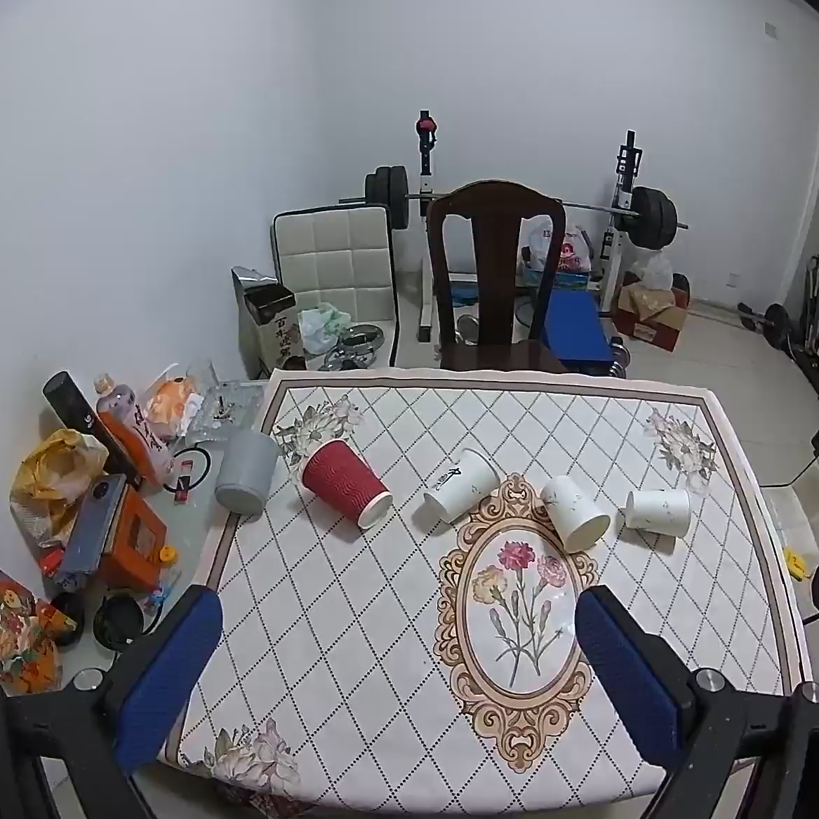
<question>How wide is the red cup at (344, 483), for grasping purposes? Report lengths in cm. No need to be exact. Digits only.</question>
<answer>7</answer>
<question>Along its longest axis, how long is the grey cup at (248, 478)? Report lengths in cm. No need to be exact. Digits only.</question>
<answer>13</answer>
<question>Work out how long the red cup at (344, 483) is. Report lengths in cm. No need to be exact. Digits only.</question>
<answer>12</answer>
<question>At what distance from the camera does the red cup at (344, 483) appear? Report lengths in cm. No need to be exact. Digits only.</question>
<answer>56</answer>
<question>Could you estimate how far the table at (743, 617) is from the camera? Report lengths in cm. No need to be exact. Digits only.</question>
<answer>43</answer>
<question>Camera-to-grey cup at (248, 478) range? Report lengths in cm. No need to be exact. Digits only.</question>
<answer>57</answer>
